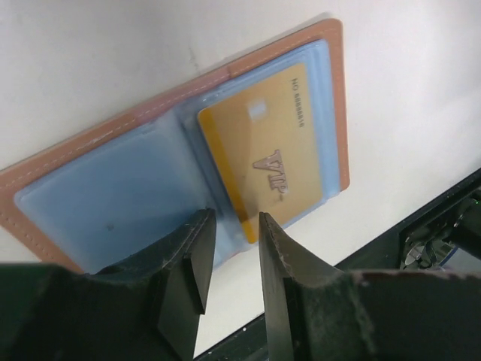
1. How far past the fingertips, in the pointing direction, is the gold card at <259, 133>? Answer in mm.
Approx. 20 mm.
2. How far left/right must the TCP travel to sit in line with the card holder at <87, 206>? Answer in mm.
Best guess: 55 mm to the left.
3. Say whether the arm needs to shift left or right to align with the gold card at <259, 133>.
Right, judging by the image.
